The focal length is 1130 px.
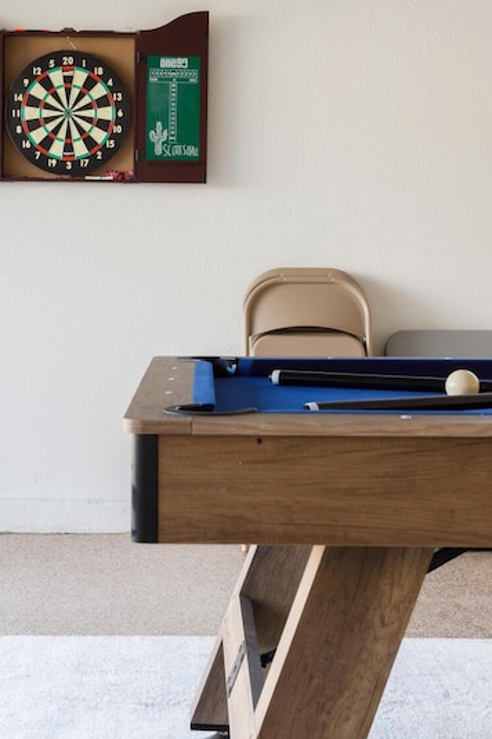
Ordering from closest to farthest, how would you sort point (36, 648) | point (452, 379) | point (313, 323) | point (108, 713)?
point (452, 379), point (108, 713), point (36, 648), point (313, 323)

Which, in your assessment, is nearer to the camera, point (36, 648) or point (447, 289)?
point (36, 648)

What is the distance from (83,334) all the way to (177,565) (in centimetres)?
100

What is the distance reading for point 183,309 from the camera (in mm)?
4375

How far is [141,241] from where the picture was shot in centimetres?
434

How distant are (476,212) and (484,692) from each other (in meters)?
2.17

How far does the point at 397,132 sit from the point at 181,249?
37.1 inches

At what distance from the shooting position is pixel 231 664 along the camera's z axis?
2.16 meters

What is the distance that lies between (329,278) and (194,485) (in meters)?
2.76

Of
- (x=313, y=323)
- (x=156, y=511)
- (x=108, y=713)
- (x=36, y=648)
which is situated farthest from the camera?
(x=313, y=323)

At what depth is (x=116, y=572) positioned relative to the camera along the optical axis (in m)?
3.85

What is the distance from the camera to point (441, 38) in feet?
14.2

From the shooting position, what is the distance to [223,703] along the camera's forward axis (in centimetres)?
245

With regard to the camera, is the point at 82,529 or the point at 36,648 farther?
the point at 82,529

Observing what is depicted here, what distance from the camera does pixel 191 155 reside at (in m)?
4.28

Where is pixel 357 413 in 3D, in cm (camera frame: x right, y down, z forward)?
(17, 6, 169)

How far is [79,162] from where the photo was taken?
4.25 metres

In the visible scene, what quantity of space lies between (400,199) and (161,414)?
2.94 meters

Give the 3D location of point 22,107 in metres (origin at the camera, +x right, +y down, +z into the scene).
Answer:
(-0.84, -0.99, 4.22)

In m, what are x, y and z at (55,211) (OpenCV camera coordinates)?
(-0.73, -0.61, 4.32)

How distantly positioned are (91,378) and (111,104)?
1.05 meters

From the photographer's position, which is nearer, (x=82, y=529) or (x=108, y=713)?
(x=108, y=713)

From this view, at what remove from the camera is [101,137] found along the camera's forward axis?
13.9 feet
